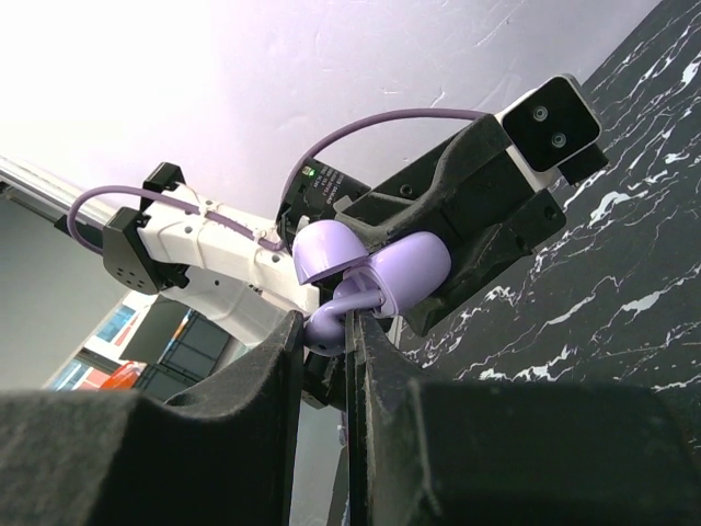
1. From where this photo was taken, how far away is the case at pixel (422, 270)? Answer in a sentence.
The depth of the case at pixel (422, 270) is 14.1 centimetres.
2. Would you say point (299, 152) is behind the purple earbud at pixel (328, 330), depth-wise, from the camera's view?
yes
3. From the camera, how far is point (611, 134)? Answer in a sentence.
The z-distance from the camera to point (611, 134) is 44.6 centimetres.
